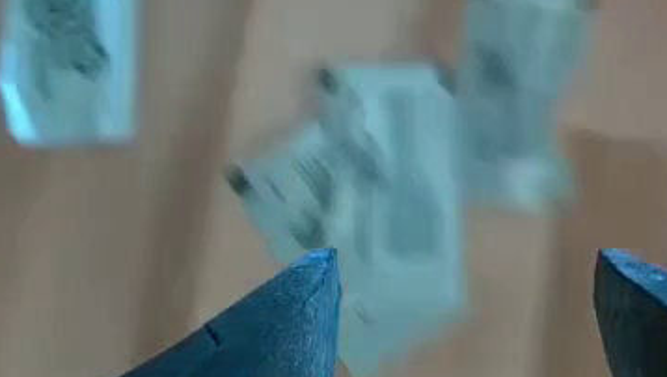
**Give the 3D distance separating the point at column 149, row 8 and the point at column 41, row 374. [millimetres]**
97 millimeters

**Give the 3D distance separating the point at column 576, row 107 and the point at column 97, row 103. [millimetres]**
125 millimeters

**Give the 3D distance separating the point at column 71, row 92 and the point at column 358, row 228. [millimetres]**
82 millimeters

